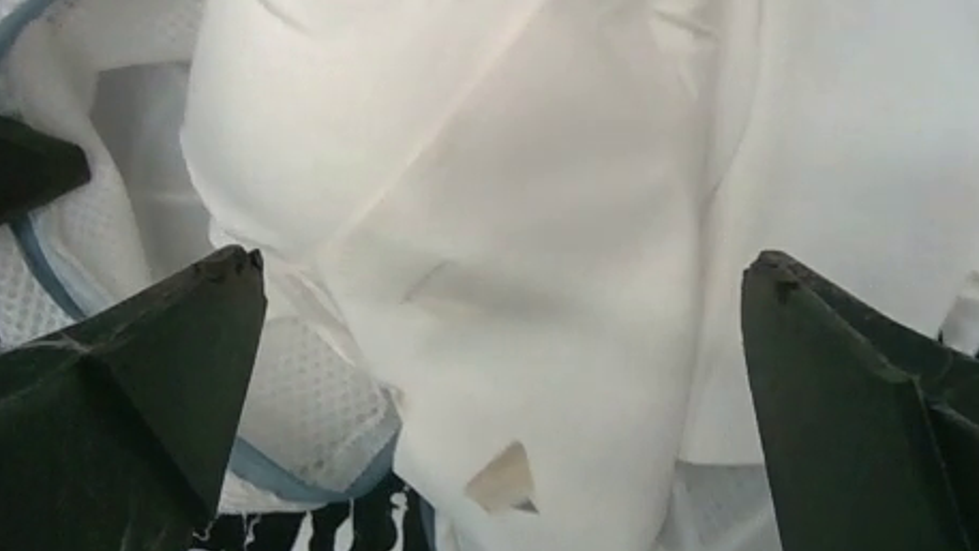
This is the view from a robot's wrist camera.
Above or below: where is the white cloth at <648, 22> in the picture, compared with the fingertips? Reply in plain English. In the picture, the white cloth at <648, 22> is above the fingertips.
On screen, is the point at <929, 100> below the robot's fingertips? No.
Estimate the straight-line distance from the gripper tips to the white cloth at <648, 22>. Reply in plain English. The gap between the jaw tips and the white cloth at <648, 22> is about 7.8 cm.
